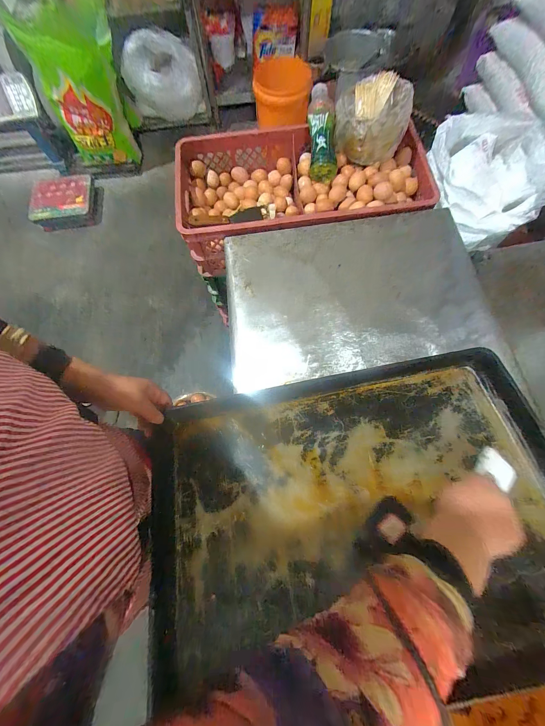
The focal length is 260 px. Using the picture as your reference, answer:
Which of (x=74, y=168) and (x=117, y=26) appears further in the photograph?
(x=74, y=168)

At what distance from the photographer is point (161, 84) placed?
140.4 centimetres

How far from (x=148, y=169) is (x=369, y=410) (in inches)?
78.63

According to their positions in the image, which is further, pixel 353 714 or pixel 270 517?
pixel 270 517

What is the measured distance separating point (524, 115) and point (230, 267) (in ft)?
3.09

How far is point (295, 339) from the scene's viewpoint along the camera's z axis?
531 mm

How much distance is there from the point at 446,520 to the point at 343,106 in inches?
38.60

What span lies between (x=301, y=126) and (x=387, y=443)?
0.89 m

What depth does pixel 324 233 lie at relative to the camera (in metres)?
0.62

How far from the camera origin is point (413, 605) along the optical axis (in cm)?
22.0

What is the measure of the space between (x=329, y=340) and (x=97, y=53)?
1.61 meters

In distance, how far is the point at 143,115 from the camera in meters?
1.44

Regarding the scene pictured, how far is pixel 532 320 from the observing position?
0.57 m

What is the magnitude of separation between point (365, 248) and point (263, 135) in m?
0.49

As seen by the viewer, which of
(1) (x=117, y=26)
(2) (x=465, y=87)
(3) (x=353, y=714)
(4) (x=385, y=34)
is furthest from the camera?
(4) (x=385, y=34)

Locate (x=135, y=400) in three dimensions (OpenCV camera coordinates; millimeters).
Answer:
(-218, 60, 416)

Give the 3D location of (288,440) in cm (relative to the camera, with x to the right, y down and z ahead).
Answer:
(2.9, 13.7, 46.1)

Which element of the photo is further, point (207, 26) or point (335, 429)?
point (207, 26)

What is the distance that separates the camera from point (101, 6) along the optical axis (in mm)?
1069

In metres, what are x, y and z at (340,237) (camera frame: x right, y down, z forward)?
(0.160, -0.294, 0.612)

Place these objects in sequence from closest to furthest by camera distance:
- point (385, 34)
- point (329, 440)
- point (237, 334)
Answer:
1. point (329, 440)
2. point (237, 334)
3. point (385, 34)

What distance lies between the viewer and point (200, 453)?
451mm

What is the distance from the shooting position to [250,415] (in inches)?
18.73
